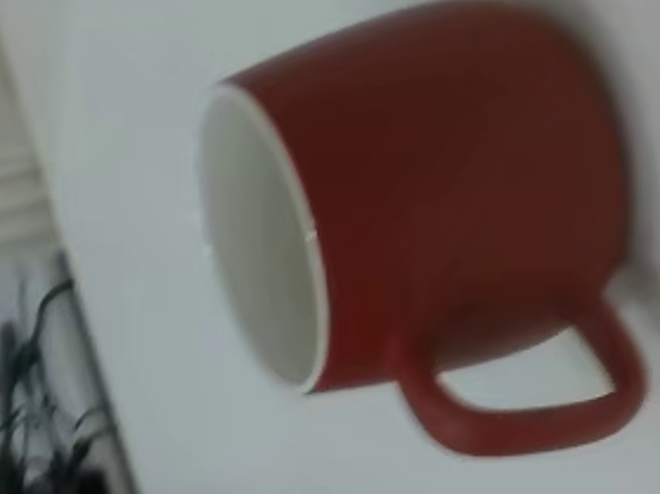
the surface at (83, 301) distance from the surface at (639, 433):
23.2 in
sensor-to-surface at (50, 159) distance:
35.2 in
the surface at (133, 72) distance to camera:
27.4 in
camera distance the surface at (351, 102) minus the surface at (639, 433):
-2.1 in
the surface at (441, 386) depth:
12.9 in
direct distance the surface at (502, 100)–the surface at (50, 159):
23.5 in
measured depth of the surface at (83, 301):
36.2 in
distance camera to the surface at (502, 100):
13.3 in
